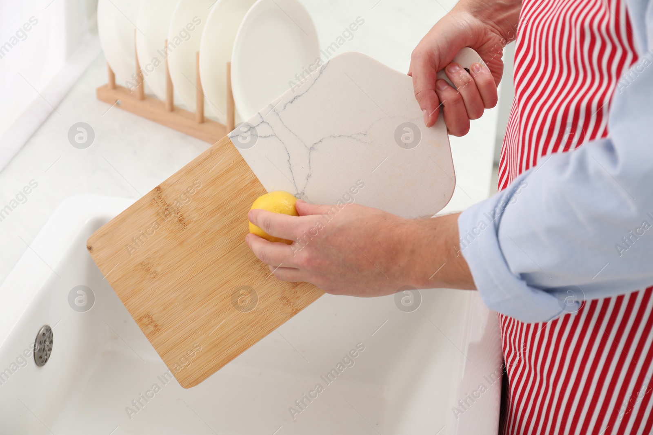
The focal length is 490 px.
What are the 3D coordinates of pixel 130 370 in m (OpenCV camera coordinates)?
(-0.32, 0.25, 0.80)

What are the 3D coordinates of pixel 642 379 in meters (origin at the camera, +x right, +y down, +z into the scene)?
(0.29, 0.15, 0.44)

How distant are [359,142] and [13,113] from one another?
867mm

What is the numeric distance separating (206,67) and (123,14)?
0.90 ft

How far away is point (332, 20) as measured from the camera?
155cm

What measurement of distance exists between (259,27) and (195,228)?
554 mm

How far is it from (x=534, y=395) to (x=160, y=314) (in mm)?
457

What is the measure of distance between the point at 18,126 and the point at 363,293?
95cm

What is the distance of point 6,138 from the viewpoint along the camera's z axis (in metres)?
1.07

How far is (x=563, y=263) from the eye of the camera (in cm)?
39

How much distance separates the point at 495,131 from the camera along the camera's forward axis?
125 centimetres

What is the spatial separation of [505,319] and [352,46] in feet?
3.41

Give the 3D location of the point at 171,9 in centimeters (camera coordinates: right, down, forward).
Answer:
(-36, -48, 112)

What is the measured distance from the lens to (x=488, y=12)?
697mm

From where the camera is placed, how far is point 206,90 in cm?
108

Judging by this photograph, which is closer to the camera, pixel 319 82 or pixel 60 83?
pixel 319 82

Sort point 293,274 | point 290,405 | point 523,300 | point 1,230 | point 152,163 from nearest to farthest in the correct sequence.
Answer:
1. point 523,300
2. point 293,274
3. point 290,405
4. point 1,230
5. point 152,163

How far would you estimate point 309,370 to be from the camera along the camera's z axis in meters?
0.83

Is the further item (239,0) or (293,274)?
(239,0)

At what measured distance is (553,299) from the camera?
411 mm

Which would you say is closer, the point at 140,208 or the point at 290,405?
the point at 140,208

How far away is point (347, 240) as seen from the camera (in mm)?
531

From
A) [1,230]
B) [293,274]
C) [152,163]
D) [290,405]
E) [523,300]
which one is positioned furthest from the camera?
[152,163]
